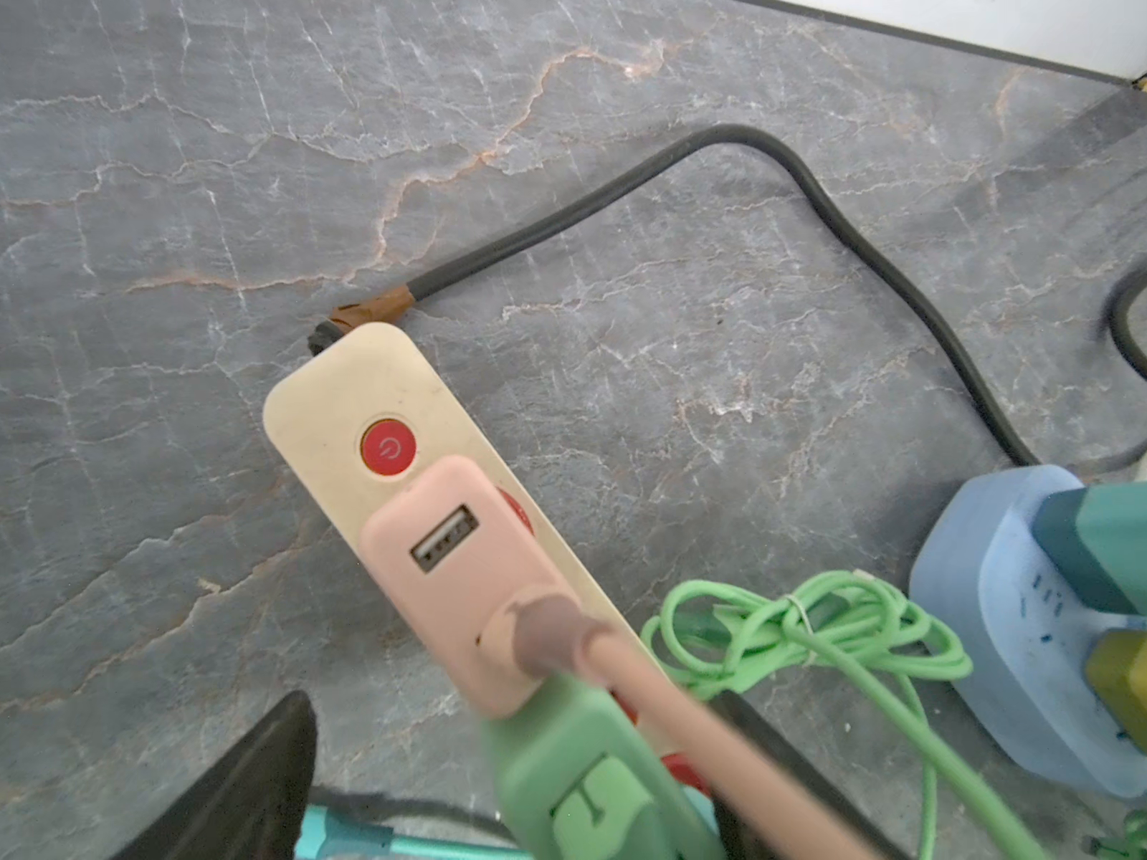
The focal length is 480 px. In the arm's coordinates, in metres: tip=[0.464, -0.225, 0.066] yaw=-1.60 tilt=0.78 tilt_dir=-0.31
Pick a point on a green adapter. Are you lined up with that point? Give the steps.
Green adapter: pixel (573, 790)
Where the gripper would land if lowered straight down: (510, 707)
Offset right in the picture ≈ 0.006 m
Offset up in the picture ≈ -0.009 m
Picture right, in the arm's axes = (cos(yaw), sin(yaw)) = (cos(-1.60), sin(-1.60)) = (-0.029, -1.000)
Picture up, in the arm's axes = (-sin(yaw), cos(yaw)) = (1.000, -0.029)
Move = offset right × picture right + offset up × picture up = 0.006 × (-0.029, -1.000) + (-0.009) × (1.000, -0.029) = (-0.009, -0.006) m
New position = tip + move = (0.464, -0.225) + (-0.009, -0.006) = (0.455, -0.231) m
Distance to move = √((-0.009)² + (-0.006)²) = 0.011 m
Lined up (within 0.02 m)? 0.011 < 0.02, so yes
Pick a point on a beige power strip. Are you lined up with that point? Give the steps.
Beige power strip: pixel (341, 388)
Where the gripper would land if lowered straight down: (510, 707)
Offset right in the picture ≈ -0.040 m
Offset up in the picture ≈ 0.071 m
Picture right, in the arm's axes = (cos(yaw), sin(yaw)) = (cos(-1.60), sin(-1.60)) = (-0.029, -1.000)
Picture up, in the arm's axes = (-sin(yaw), cos(yaw)) = (1.000, -0.029)
Move = offset right × picture right + offset up × picture up = -0.040 × (-0.029, -1.000) + 0.071 × (1.000, -0.029) = (0.072, 0.038) m
New position = tip + move = (0.464, -0.225) + (0.072, 0.038) = (0.536, -0.187) m
Distance to move = √(0.072² + 0.038²) = 0.081 m
Lined up (within 0.02 m)? 0.081 ≥ 0.02, so no
